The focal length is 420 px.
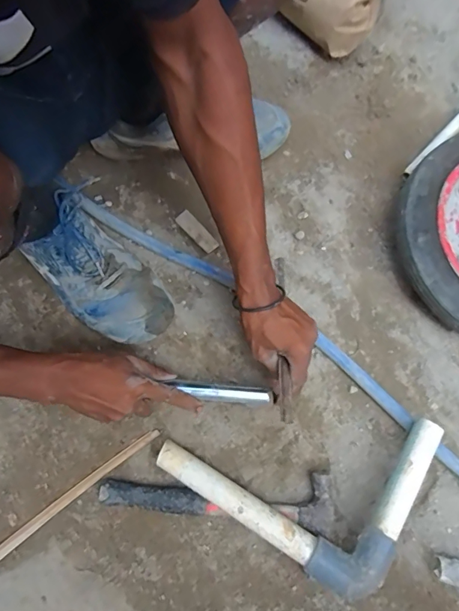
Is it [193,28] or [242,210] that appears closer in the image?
[193,28]

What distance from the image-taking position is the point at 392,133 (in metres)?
0.65

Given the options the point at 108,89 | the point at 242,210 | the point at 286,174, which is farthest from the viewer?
the point at 286,174

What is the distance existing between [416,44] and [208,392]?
2.145 ft

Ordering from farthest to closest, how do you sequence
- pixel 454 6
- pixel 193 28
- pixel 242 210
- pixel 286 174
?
1. pixel 454 6
2. pixel 286 174
3. pixel 242 210
4. pixel 193 28

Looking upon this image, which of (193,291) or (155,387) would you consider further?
(193,291)

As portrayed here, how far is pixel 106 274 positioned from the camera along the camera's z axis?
1.707ft

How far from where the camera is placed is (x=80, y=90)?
462mm

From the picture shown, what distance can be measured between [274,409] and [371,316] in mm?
188

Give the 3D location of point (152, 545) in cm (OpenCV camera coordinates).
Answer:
(-9.3, 29.0, 50.7)

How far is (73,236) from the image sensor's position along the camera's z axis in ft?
1.64

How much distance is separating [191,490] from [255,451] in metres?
0.09

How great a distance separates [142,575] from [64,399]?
23.6cm

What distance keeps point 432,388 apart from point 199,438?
315mm

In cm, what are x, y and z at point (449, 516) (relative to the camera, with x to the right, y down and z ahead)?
(26.9, 25.9, 51.6)

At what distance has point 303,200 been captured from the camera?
0.62m

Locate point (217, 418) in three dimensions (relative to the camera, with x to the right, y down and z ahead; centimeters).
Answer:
(-1.5, 14.7, 54.7)

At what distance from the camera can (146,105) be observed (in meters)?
0.53

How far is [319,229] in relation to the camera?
1.989 ft

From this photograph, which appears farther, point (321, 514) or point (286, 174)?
point (286, 174)

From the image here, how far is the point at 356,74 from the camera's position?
2.217ft

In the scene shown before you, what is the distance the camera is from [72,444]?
536 mm

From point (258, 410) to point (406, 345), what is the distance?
220mm
